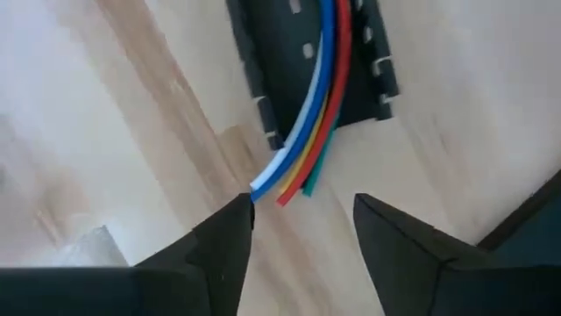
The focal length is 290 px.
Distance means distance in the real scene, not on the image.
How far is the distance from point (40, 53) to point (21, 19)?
0.070 feet

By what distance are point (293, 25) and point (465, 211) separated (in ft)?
0.406

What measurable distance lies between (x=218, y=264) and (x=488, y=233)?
13.8 cm

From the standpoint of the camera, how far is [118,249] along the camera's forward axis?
0.176m

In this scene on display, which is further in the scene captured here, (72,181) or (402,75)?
(72,181)

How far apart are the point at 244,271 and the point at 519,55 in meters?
0.146

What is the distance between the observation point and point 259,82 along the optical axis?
0.147m

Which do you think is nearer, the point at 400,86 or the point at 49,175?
the point at 400,86

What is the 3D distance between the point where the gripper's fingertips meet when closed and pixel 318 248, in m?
0.056

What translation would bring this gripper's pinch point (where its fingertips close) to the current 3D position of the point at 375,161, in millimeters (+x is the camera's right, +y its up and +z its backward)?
(37, 17, -34)

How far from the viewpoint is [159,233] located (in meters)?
0.170

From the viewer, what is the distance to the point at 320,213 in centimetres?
15.2

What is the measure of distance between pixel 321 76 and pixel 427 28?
53 mm

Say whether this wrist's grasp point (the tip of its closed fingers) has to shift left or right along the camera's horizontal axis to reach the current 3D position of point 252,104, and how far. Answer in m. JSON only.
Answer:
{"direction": "left", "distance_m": 0.025}

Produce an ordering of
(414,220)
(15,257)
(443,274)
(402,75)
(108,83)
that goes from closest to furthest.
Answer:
1. (443,274)
2. (414,220)
3. (402,75)
4. (108,83)
5. (15,257)

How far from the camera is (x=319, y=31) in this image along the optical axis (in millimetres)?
138

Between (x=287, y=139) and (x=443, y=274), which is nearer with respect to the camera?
(x=443, y=274)

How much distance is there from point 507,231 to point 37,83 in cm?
26.6

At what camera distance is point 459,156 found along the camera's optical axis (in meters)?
0.135

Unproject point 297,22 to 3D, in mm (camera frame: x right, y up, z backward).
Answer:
(9, 67, -139)

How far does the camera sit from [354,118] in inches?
5.53

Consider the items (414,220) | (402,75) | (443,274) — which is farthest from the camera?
(402,75)

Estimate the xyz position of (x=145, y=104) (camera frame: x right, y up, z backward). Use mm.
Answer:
(-75, 31, -159)

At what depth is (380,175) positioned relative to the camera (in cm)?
14.3

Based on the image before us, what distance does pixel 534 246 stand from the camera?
0.425ft

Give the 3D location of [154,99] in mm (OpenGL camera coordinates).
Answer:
(-69, 33, -158)

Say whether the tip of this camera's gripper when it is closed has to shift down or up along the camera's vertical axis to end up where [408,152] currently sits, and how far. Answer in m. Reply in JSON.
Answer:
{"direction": "up", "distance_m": 0.022}
